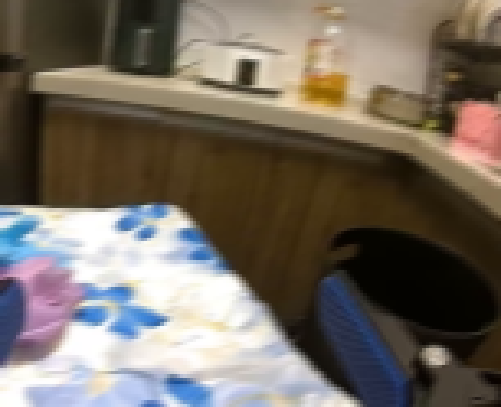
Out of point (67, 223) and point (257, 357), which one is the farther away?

point (67, 223)

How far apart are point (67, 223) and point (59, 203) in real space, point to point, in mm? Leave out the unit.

531

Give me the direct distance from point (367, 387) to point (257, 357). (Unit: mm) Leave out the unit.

261

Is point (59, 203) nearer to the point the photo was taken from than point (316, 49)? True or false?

True

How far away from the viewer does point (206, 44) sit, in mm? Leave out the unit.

1080

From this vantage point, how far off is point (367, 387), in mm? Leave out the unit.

84

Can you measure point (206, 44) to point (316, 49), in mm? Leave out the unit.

358

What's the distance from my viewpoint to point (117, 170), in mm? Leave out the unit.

912

